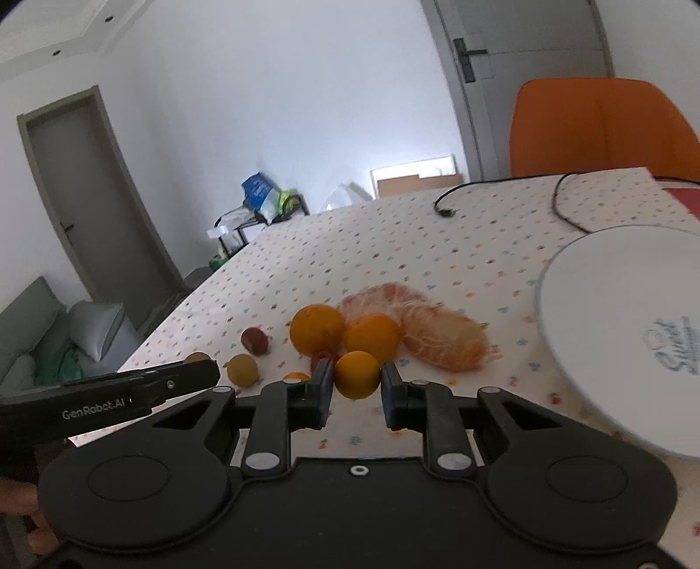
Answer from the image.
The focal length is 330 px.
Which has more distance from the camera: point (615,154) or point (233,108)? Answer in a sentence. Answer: Depth comparison of point (233,108) and point (615,154): the farther is point (233,108).
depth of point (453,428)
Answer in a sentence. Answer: From the viewpoint of this photo, point (453,428) is 6.9 centimetres away.
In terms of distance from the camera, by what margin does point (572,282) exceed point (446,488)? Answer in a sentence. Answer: The extra depth of point (572,282) over point (446,488) is 13.9 centimetres.
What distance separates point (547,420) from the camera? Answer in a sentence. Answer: The depth at point (547,420) is 6.8 centimetres.
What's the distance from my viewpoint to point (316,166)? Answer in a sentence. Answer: The depth at point (316,166) is 178.3 centimetres.
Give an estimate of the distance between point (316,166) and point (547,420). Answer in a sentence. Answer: The segment joining point (316,166) and point (547,420) has a length of 189.5 centimetres.
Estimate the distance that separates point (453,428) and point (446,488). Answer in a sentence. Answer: The estimated distance from point (446,488) to point (453,428) is 2.2 centimetres.
